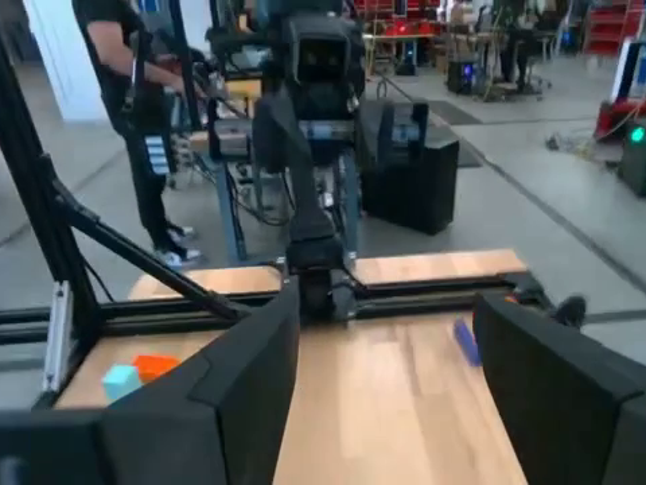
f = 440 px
Find the distance between pixel x=425, y=173 and the camera. Report lengths in metres. No need to be exact. Number only. 2.5
Which is the more faraway one, pixel x=384, y=65 or pixel x=411, y=208? pixel x=384, y=65
What is the distance between the camera and pixel x=353, y=336 (metres)? No need to be exact. Number only. 0.7
What's the camera's distance to pixel x=376, y=183 (metres)? No need to be exact. Number only. 2.7
Quick one: depth of pixel x=495, y=31 (metres)? No need to be exact. Number only. 5.3
